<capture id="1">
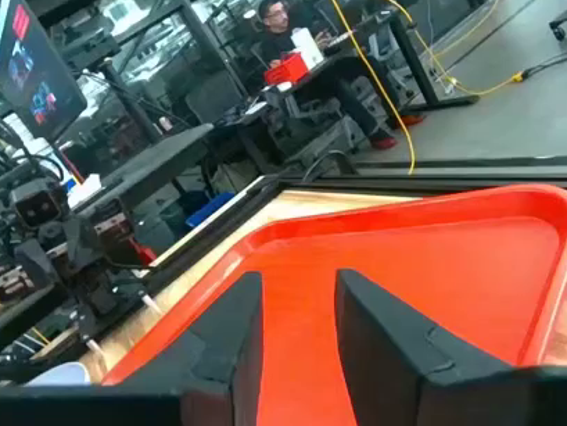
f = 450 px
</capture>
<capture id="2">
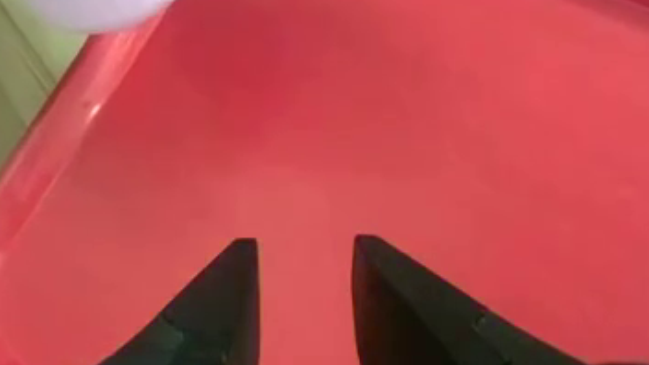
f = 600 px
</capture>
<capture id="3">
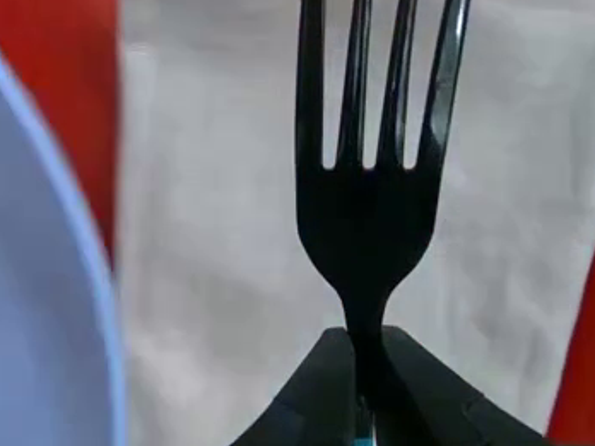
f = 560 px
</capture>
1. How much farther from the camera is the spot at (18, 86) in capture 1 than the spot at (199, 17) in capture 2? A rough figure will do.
0.9 m
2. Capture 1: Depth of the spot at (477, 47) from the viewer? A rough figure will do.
~4.1 m
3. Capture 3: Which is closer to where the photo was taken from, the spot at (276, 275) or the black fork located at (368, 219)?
the black fork located at (368, 219)
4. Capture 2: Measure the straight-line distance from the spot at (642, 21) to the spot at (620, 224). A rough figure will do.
~0.1 m
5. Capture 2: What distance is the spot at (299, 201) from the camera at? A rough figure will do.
~0.3 m
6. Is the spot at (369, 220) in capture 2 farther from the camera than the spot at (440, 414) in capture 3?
yep
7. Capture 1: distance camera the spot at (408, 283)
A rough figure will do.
~0.4 m
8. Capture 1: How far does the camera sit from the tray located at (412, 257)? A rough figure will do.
~0.4 m
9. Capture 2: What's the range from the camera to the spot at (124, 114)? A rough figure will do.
~0.3 m
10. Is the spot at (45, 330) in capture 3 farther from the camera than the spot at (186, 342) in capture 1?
yep
